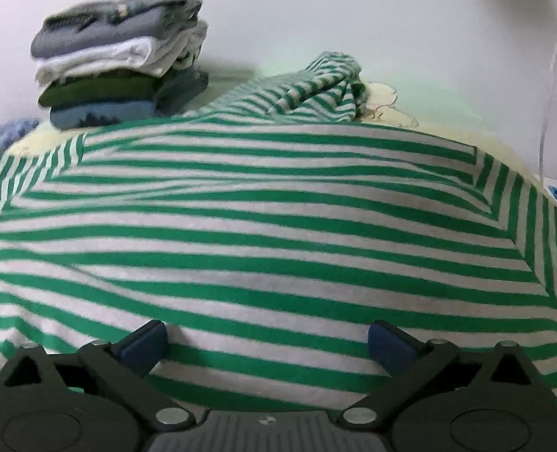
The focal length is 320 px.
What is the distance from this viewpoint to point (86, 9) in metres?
0.296

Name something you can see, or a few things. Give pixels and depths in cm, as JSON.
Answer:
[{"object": "green-and-white striped shirt", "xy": [261, 233], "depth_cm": 17.8}]

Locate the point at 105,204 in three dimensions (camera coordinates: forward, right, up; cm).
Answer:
(20.7, -12.4, 1.7)

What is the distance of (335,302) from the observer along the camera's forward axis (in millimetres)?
149

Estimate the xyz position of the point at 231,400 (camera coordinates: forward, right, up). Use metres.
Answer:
(0.117, -0.019, -0.071)

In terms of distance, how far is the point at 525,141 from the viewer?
0.540 meters

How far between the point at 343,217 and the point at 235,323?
0.087 m

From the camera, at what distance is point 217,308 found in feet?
0.485

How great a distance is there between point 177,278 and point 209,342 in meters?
0.042

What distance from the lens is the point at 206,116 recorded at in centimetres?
28.9

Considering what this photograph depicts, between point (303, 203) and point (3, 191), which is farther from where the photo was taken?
point (3, 191)

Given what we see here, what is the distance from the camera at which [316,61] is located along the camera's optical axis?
0.409 meters

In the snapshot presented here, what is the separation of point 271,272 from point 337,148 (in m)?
0.132

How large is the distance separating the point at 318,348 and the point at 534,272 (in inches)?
6.27

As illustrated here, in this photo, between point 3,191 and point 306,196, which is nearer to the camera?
point 306,196

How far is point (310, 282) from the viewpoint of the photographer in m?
0.156

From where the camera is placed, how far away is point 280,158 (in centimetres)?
24.3

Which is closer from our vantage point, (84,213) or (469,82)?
(84,213)
